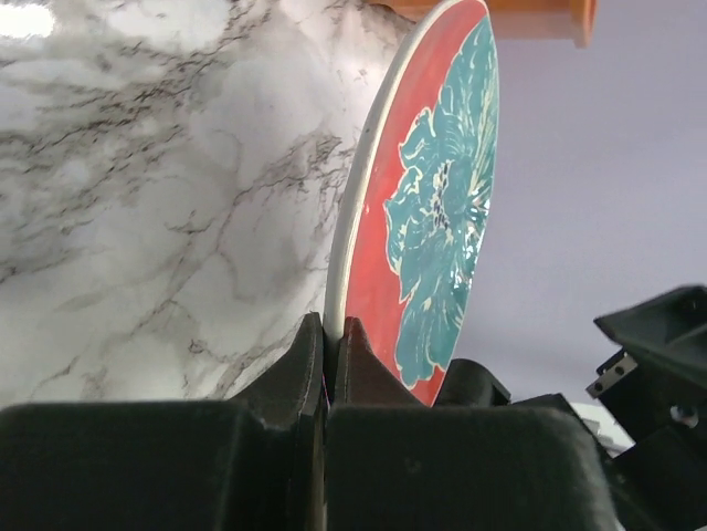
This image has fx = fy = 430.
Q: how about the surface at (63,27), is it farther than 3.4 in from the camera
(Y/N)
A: Y
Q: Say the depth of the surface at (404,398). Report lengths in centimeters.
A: 8.0 cm
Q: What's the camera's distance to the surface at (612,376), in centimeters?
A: 29.1 cm
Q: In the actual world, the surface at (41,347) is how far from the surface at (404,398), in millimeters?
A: 166 mm
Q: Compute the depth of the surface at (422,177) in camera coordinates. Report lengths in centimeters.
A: 20.5 cm
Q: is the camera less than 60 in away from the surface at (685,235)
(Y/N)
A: Y
